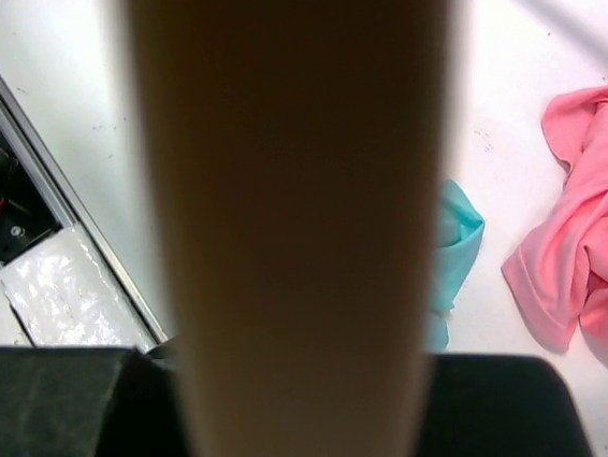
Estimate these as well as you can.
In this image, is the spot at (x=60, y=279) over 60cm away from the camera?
no
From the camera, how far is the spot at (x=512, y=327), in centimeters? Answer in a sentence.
From where the picture was taken, the spot at (x=512, y=327) is about 39.5cm away.
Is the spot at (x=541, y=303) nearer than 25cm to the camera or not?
no
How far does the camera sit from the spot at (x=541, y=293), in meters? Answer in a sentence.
The z-distance from the camera to the spot at (x=541, y=293) is 0.373m.
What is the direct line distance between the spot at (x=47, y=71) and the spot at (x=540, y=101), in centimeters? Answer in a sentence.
As the crow flies, the spot at (x=47, y=71) to the spot at (x=540, y=101) is 58.0cm.
